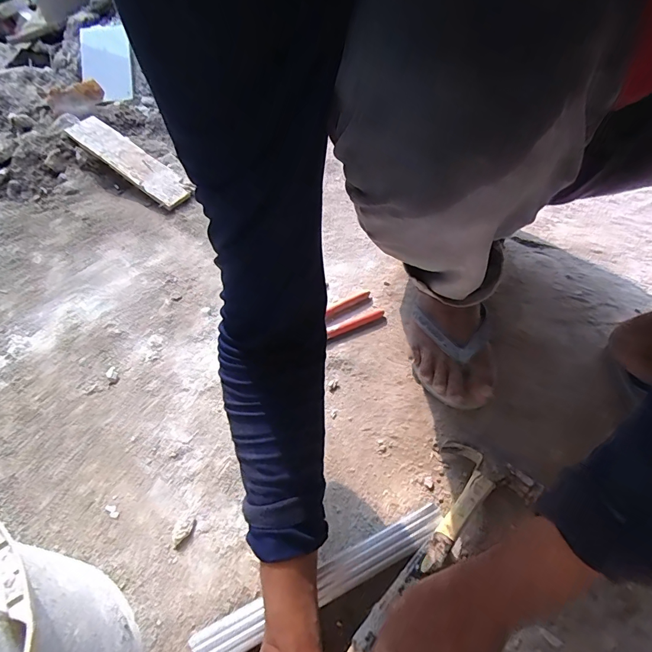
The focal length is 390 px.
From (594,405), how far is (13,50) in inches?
58.48

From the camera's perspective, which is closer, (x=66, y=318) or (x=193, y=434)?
(x=193, y=434)

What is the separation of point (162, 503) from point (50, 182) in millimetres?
668

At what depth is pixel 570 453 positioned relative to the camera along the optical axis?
44.7cm

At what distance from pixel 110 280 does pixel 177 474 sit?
36.1 centimetres

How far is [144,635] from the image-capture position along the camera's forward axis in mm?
371

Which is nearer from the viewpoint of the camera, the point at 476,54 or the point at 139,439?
the point at 476,54

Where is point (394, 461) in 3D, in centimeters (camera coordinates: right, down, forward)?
(8.1, 16.0, 45.6)

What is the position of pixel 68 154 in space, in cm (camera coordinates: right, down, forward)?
(-50.5, -33.6, 76.0)

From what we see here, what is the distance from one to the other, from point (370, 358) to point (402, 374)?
5.0 centimetres

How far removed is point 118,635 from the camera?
0.335 m

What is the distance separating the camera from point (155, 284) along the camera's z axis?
63.3cm

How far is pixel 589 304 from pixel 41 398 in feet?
2.589

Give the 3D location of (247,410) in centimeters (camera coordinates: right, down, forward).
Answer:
(-6.5, 6.9, 31.9)

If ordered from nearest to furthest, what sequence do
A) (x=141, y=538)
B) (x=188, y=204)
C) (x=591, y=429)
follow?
(x=141, y=538)
(x=591, y=429)
(x=188, y=204)

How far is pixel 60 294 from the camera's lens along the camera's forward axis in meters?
0.632

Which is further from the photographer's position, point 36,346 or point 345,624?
point 36,346

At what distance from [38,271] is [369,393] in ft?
1.952

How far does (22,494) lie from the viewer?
17.83 inches

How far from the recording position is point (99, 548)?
41.7cm

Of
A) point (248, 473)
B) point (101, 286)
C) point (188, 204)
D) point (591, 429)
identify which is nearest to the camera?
point (248, 473)

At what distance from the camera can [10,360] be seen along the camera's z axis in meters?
0.563

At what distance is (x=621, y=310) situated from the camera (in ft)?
1.845
